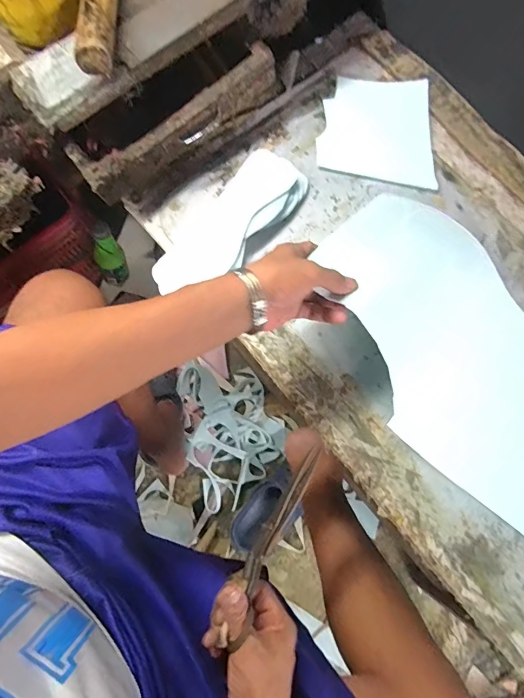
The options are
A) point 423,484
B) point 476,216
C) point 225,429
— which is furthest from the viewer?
point 225,429

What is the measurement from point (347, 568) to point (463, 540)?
0.530 feet

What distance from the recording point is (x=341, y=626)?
0.533 meters

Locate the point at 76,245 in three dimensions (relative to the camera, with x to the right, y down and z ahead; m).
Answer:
(-0.382, -0.213, 0.866)

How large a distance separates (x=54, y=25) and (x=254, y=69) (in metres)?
0.237

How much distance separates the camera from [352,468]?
534mm

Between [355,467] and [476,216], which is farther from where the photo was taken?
[476,216]

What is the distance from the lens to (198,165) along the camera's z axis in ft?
2.098

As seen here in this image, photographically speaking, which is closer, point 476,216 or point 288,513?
point 288,513

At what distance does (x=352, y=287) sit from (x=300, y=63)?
1.494 feet

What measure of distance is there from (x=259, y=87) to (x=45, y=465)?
565 millimetres

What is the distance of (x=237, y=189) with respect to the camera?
598 mm

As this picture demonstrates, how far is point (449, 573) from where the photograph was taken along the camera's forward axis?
1.657ft

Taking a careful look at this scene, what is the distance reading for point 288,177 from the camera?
0.592m

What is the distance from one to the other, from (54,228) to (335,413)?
0.618m

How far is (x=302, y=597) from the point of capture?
0.913m

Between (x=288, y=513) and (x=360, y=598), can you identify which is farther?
(x=360, y=598)

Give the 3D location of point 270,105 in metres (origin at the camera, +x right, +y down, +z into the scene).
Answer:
(0.014, -0.381, 0.656)

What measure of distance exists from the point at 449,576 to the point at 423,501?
0.288 ft

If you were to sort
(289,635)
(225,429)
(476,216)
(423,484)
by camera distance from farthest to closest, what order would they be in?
(225,429)
(476,216)
(423,484)
(289,635)

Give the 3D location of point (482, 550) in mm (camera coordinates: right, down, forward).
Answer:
(268, 245, 512)

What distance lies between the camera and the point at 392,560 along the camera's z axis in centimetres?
93.7

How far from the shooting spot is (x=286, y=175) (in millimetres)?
593
